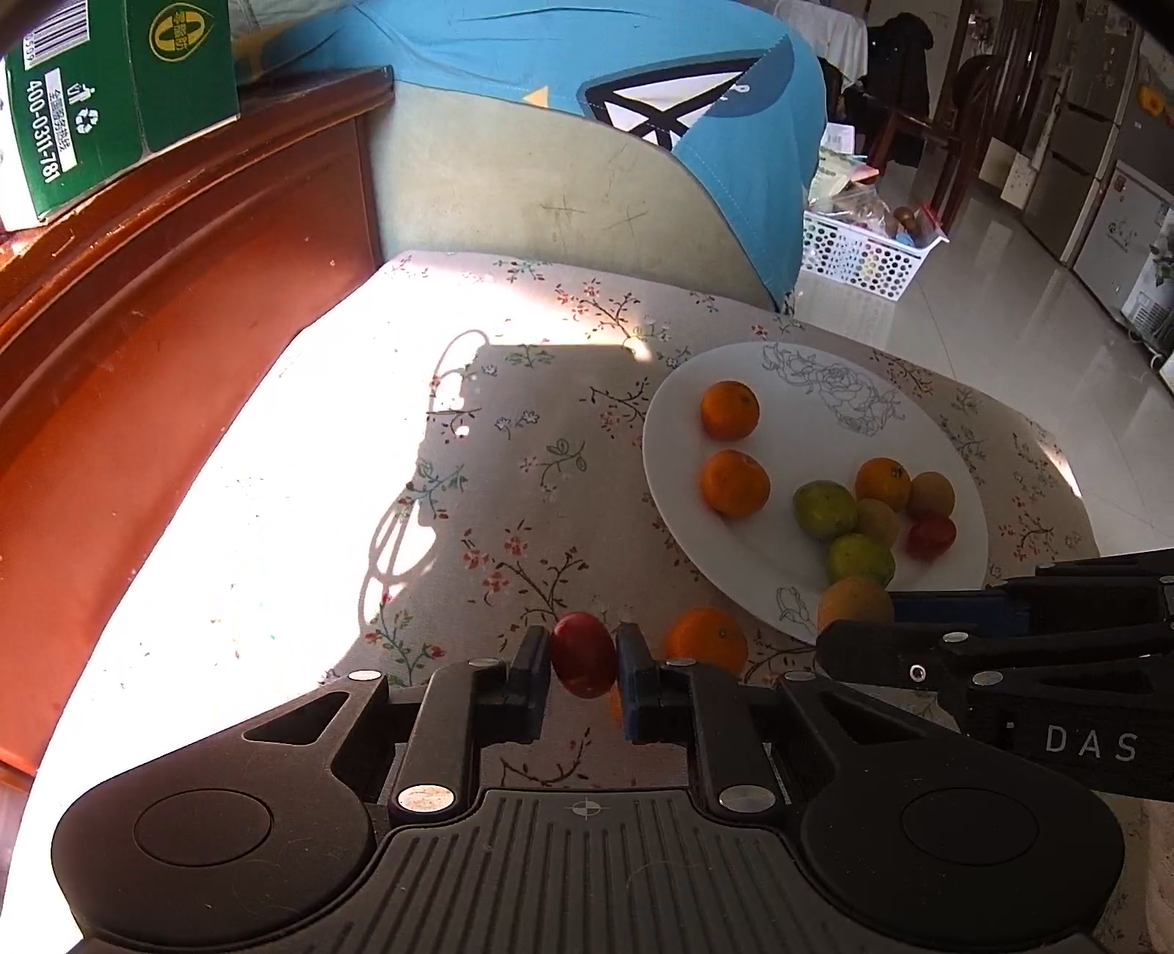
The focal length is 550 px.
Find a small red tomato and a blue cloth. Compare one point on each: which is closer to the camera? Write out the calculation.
Small red tomato: pixel (584, 654), depth ≈ 13.2 cm
Blue cloth: pixel (588, 96), depth ≈ 27.5 cm
Comparison: 13.2 < 27.5
Answer: small red tomato
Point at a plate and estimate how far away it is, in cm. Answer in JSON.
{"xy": [676, 412], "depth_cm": 28.0}
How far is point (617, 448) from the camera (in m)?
0.282
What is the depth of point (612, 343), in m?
0.330
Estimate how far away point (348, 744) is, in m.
0.072
